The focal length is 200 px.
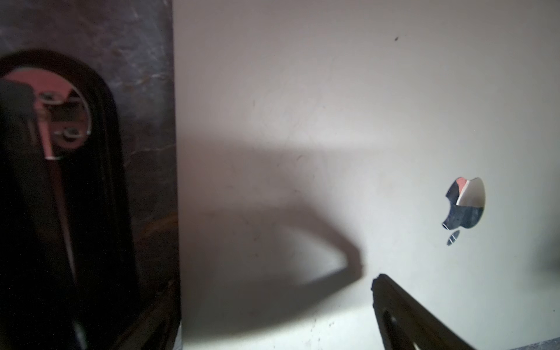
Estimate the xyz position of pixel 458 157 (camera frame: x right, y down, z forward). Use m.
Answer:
(0.099, -0.008, 0.108)

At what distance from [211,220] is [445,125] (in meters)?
0.125

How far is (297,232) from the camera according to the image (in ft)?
0.316

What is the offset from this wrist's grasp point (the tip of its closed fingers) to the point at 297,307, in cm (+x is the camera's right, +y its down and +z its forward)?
(1.0, 1.6, 0.9)

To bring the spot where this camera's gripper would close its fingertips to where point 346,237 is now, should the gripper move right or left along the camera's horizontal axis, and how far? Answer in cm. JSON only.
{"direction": "right", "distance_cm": 3.6}

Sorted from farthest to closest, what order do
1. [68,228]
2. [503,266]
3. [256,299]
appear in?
[503,266]
[256,299]
[68,228]

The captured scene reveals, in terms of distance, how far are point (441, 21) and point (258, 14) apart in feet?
0.281

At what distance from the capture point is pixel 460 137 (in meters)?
0.106

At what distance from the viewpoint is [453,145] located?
0.105m

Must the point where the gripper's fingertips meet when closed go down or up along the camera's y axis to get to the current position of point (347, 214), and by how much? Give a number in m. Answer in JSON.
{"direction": "up", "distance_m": 0.031}

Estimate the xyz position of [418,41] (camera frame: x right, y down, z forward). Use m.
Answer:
(0.064, -0.057, 0.090)

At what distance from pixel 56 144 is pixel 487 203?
214 mm

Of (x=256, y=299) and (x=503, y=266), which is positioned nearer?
(x=256, y=299)

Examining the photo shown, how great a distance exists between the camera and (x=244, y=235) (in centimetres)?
9.1

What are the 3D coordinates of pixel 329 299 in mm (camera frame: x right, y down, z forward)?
(28, 64, 107)

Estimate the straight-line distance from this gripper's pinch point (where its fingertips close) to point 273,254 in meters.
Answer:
0.014

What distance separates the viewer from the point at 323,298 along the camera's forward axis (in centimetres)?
10.7

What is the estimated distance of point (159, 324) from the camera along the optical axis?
0.256 ft

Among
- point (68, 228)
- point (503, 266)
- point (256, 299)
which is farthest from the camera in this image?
point (503, 266)

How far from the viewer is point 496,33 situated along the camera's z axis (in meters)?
0.100

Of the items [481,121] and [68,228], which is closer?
[68,228]

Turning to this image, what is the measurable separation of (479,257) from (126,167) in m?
0.206

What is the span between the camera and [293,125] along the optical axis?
8.3 cm

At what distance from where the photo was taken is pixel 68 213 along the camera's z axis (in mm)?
76

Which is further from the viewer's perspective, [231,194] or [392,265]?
[392,265]

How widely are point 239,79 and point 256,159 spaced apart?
3.0 centimetres

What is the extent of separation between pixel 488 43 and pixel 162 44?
15.6 centimetres
